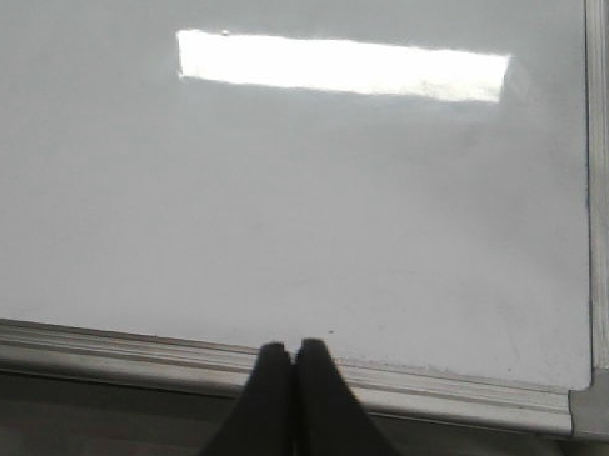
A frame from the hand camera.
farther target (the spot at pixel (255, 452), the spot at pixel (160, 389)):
spot at pixel (160, 389)
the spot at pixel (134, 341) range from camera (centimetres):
27.0
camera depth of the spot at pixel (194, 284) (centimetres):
27.9
